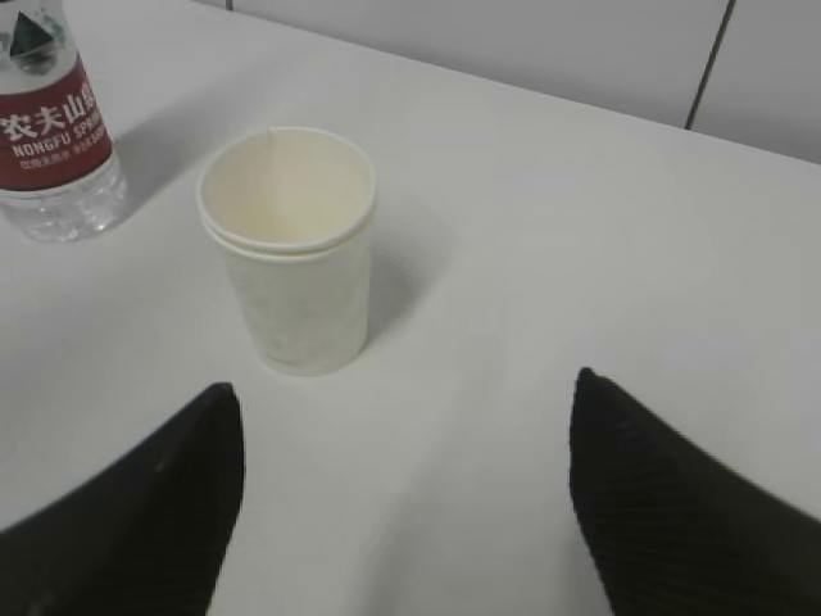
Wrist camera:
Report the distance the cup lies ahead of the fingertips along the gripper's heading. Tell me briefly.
About 97 millimetres.
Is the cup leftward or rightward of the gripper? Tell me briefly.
Left, no doubt.
